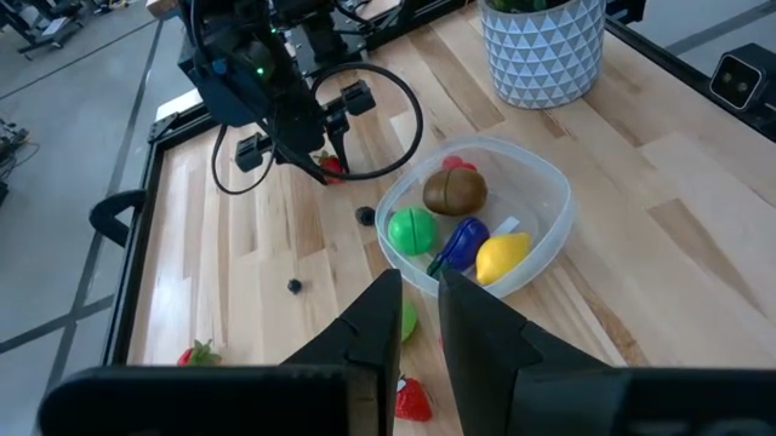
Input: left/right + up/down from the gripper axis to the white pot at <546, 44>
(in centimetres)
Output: right 15.0 centimetres / up 9.1 centimetres
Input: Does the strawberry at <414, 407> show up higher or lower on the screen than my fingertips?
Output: lower
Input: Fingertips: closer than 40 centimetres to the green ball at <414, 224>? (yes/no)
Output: yes
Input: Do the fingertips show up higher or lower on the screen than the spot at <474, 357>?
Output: higher
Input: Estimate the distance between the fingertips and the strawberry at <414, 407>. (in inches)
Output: 9.5 inches
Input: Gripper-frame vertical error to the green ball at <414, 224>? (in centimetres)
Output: down 7.5 centimetres
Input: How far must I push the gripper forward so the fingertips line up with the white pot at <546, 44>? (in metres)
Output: 0.350 metres
